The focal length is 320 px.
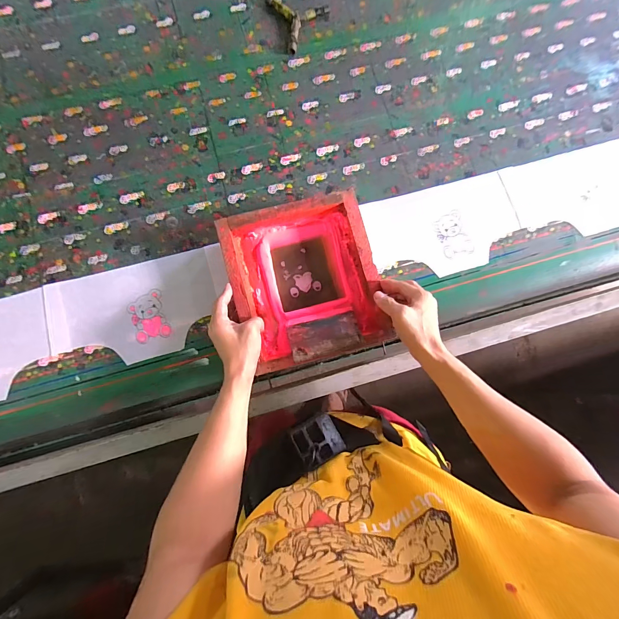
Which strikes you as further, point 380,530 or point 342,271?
point 342,271

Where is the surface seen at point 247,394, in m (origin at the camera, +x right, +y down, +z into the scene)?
(-0.090, 0.124, 0.467)

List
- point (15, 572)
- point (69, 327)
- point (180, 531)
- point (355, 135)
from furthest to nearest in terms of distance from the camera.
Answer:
point (15, 572), point (355, 135), point (69, 327), point (180, 531)

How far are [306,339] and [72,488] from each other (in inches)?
62.74

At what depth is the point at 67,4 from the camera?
0.643 metres

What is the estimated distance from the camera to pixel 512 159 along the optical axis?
2.066 ft

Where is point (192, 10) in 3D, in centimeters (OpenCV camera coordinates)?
(-23.9, -61.0, 65.4)

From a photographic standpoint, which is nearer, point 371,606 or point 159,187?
point 371,606

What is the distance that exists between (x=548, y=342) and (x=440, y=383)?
52.68 inches

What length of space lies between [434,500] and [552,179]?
25.61 inches

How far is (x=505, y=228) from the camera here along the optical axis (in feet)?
1.992

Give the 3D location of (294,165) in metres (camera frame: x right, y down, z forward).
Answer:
(-0.030, -0.277, 0.617)

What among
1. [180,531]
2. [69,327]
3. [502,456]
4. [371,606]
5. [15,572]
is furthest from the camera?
[15,572]

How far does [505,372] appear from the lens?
151.9cm

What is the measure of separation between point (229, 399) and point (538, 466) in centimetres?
38.3

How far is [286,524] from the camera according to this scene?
0.309 m

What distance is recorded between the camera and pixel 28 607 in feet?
4.164

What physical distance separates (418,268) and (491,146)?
0.964 feet

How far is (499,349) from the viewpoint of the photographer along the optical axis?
1482mm

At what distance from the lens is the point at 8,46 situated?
0.629 meters

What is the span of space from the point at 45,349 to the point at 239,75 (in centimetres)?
62.5

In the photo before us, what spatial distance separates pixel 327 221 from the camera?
57.3 centimetres

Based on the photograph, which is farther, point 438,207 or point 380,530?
point 438,207
